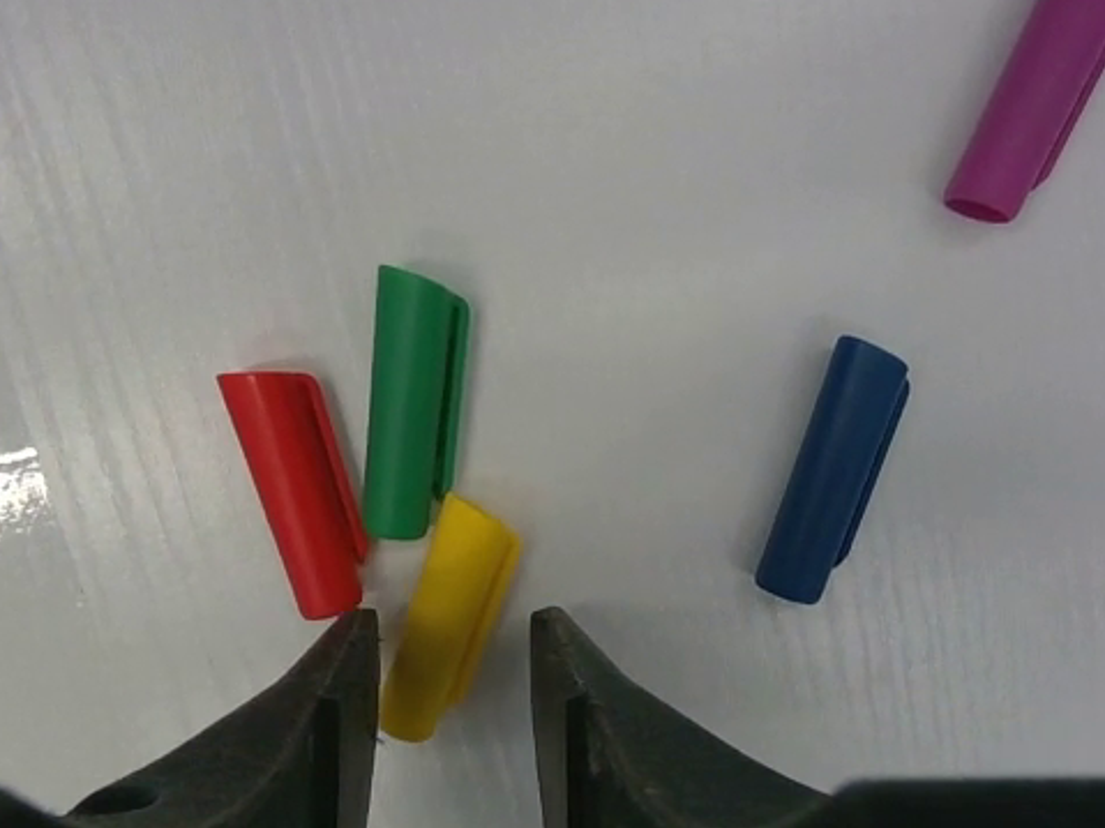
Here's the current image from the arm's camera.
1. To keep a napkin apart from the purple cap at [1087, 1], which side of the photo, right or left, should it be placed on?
Left
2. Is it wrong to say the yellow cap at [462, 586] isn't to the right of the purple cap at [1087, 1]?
No
